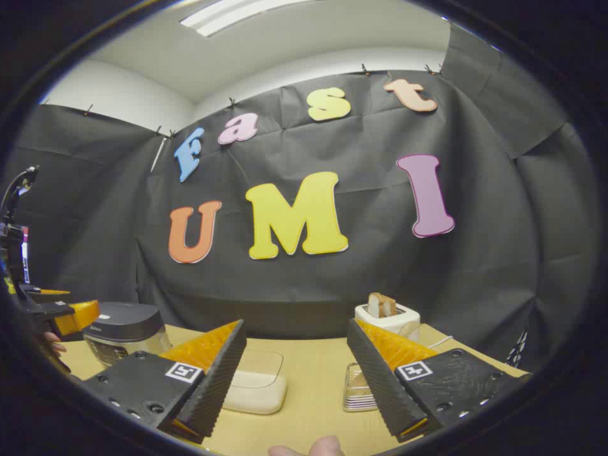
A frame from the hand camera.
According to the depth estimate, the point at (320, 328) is 627 millimetres from the camera.
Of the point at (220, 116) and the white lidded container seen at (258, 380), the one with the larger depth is the point at (220, 116).
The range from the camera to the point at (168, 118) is 1541 millimetres.
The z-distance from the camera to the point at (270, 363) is 463 millimetres.
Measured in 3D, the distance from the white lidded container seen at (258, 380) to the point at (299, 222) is 549 millimetres.
